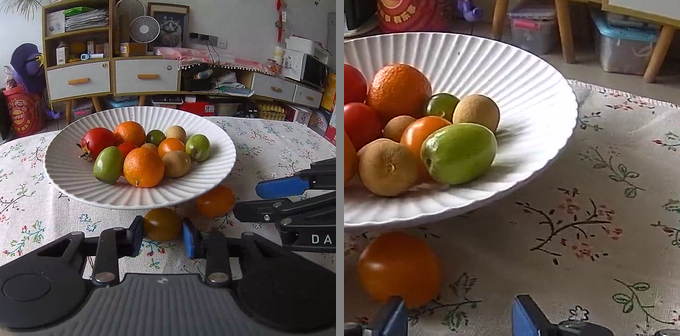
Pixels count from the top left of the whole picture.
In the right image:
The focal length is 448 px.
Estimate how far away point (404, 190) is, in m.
0.198
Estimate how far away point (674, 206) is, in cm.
22.2
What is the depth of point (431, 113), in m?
0.242
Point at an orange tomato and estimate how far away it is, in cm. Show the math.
Location: (400, 266)
Opposite edges: (358, 260), (443, 277)
Size in pixels = √((443 − 358)² + (277 − 260)²) = 87 px
Actual size ≈ 3.4 cm
Distance from the camera = focal length × actual size / size in pixels = 448 × 3.4 / 87 = 17.5 cm
